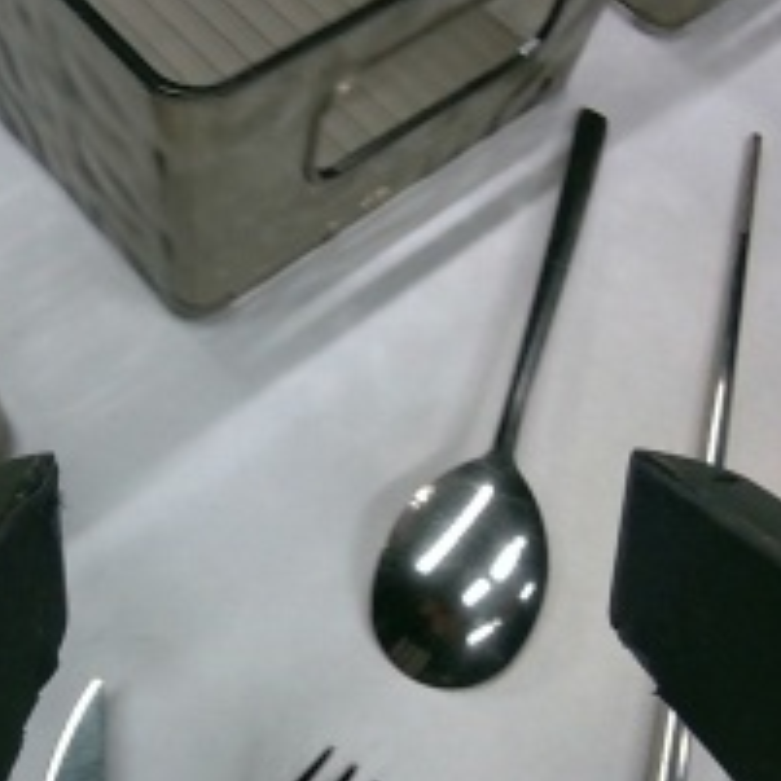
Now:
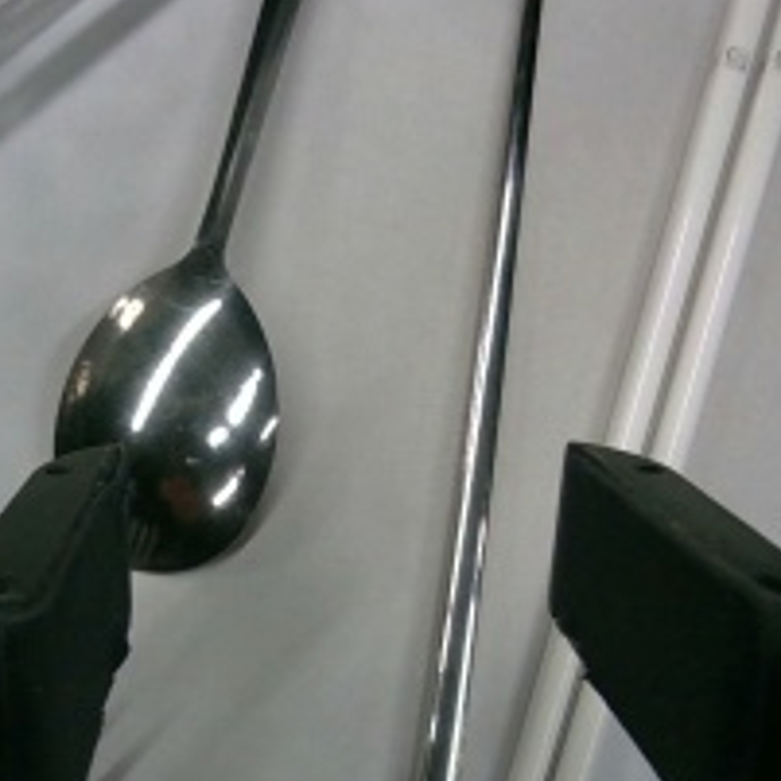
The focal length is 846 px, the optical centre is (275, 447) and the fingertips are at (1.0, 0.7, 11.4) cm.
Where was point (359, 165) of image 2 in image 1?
[602, 392]
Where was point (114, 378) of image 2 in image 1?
[413, 533]
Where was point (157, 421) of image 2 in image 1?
[443, 569]
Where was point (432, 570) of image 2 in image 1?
[648, 717]
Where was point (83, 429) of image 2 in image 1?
[386, 569]
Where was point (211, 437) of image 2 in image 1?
[475, 586]
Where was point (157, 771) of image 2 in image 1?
out of view
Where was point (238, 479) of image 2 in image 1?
[499, 624]
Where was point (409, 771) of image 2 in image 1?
out of view
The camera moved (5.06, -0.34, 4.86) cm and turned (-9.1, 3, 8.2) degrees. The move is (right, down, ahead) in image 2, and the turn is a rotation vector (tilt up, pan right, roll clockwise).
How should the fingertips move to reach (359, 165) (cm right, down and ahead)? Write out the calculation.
Match in image 1: (602, 392)
Lens distortion: small
Without the rotation = (602, 392) rotated by (9.1, -3, -8.2) degrees = (539, 213)
Shift in x = 539 - 359 = 180 px
Pixels from centre = 539 - 275 = 264 px
Depth = (focal length * move right - pixels from centre * move ahead) / shift = (846 * 5.06 - 264 * 4.86) / 180 = (4280.76 - 1283.04) / 180 = 2997.72 / 180 = 16.7 cm
Right of the camera = (x - centre x) * depth / focal length = (359 - 275) * 16.7 / 846 = 1.7 cm
Down from the camera = (y - centre y) * depth / focal length = (165 - 447) * 16.7 / 846 = -5.6 cm
Offset = (right, down, depth) - fingertips = (1.7, -5.6, 16.7) - (1.0, 0.7, 11.4) = (0.7, -6.3, 5.3) cm
Between the fingers? no
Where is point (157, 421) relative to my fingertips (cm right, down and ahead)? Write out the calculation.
Match in image 1: (443, 569)
Lens distortion: small
Without the rotation = (443, 569) rotated by (9.1, -3, -8.2) degrees = (402, 412)
Shift in x = 402 - 157 = 245 px
Pixels from centre = 402 - 275 = 127 px
Depth = (focal length * move right - pixels from centre * move ahead) / shift = (846 * 5.06 - 127 * 4.86) / 245 = (4280.76 - 617.22) / 245 = 3663.54 / 245 = 15.0 cm
Right of the camera = (x - centre x) * depth / focal length = (157 - 275) * 15.0 / 846 = -2.1 cm
Down from the camera = (y - centre y) * depth / focal length = (421 - 447) * 15.0 / 846 = -0.5 cm
Offset = (right, down, depth) - fingertips = (-2.1, -0.5, 15.0) - (1.0, 0.7, 11.4) = (-3.1, -1.2, 3.6) cm
Between the fingers? no
